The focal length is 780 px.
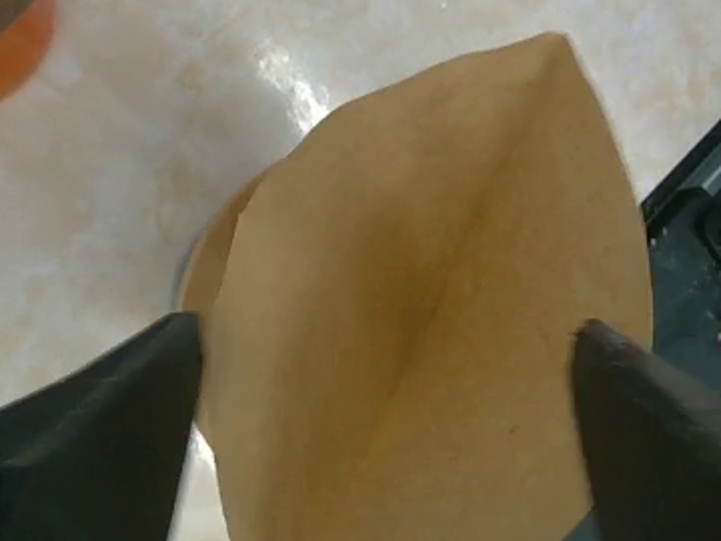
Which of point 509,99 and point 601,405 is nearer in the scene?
point 601,405

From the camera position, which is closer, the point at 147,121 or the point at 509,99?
the point at 509,99

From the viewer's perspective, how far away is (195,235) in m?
0.364

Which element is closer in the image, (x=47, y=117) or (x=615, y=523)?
(x=615, y=523)

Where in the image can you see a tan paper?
(427,479)

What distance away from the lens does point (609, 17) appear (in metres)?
0.437

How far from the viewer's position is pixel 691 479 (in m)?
0.090

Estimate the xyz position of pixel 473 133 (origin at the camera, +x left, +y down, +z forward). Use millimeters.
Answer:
(-24, -29, 166)

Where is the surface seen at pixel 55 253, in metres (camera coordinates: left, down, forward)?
(0.133, -0.008, 0.343)

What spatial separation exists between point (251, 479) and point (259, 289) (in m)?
0.037

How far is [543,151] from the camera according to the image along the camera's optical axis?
162mm

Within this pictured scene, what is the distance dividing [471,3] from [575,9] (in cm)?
6.6

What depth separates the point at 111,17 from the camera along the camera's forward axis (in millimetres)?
346

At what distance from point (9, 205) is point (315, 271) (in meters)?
0.226

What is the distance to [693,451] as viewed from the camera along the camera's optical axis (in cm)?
8.9

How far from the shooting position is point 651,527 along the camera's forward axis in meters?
0.104

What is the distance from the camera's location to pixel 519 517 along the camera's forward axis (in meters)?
0.154

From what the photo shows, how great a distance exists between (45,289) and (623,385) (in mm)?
288
